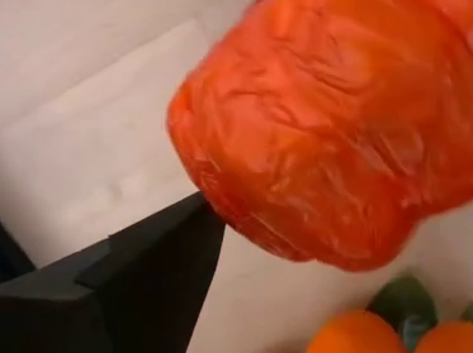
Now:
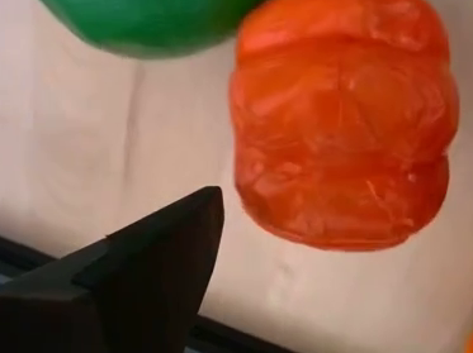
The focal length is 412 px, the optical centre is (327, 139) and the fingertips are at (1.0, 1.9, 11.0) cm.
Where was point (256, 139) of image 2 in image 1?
[296, 52]
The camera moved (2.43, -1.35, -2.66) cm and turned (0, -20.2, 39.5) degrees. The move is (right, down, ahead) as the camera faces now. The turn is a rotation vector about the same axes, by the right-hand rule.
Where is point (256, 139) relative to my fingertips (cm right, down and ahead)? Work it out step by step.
Same point in image 1: (296, 52)
Lens distortion: small
Corrected for the turn = (296, 52) rotated by (0, 20.2, -39.5) degrees = (382, 42)
Parallax in x = 382 - 256 = 126 px
Pixels from centre = 382 - 327 = 55 px
Depth = (focal length × move right - pixels from centre × move ahead) / parallax = (412 × 2.43 - 55 × (-2.66)) / 126 = (1001.16 - (-146.3)) / 126 = 1147.46 / 126 = 9.1 cm
Right of the camera = (x - centre x) × depth / focal length = (256 - 327) × 9.1 / 412 = -1.6 cm
Down from the camera = (y - centre y) × depth / focal length = (139 - 139) × 9.1 / 412 = 0.0 cm
From the fingertips = (right, down, depth) - fingertips = (-1.6, 0.0, 9.1) - (1.0, 1.9, 11.0) = (-2.6, -1.9, -1.9) cm
Between the fingers? no
